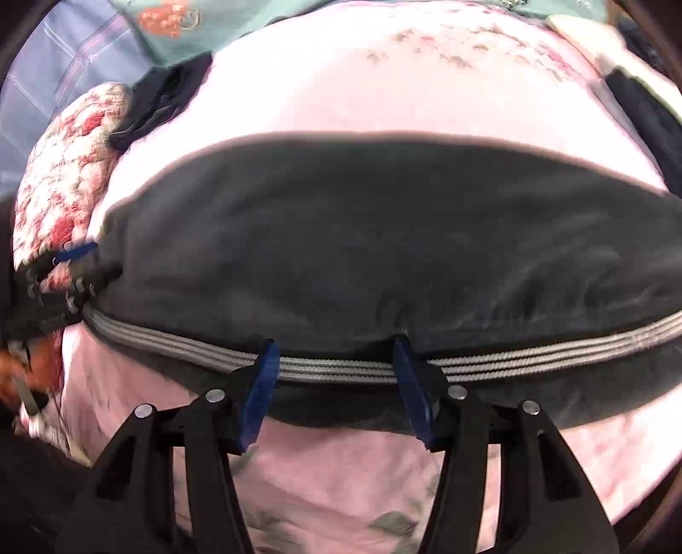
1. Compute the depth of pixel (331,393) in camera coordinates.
0.124m
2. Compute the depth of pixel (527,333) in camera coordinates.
0.109m
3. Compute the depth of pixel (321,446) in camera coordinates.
0.120m
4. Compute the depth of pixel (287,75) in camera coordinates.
0.277m
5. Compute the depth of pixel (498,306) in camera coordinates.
0.117m
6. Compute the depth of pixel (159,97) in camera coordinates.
0.316m
